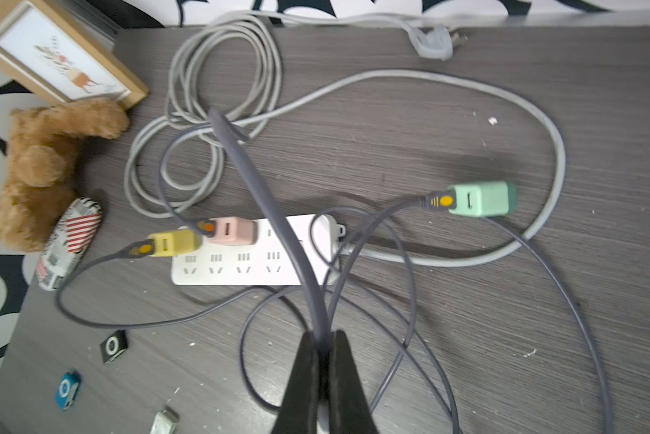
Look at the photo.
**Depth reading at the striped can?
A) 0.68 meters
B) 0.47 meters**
B) 0.47 meters

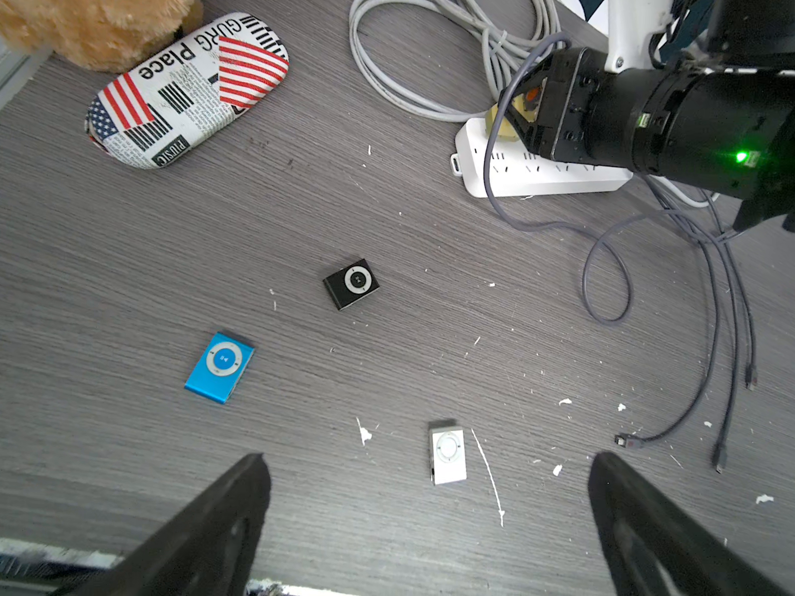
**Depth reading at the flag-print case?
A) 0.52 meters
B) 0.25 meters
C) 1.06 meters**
B) 0.25 meters

